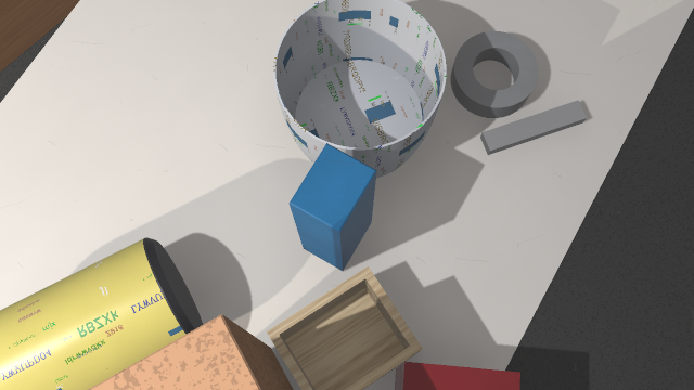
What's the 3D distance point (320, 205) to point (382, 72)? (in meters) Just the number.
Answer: 0.17
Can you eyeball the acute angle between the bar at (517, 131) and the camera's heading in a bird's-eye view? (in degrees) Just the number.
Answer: 72
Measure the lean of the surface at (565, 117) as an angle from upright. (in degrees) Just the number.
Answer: 89
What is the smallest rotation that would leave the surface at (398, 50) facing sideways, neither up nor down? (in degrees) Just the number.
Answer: 6
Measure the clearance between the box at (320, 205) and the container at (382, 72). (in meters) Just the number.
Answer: 0.01
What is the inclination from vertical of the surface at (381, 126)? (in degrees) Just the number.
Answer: 90
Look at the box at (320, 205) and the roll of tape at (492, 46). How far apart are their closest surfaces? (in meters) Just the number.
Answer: 0.11
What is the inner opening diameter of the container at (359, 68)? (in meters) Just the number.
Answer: 0.10
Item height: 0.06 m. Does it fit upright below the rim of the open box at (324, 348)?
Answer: nope
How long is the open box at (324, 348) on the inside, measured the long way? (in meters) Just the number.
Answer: 0.06
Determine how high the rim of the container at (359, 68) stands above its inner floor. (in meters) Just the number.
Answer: 0.08
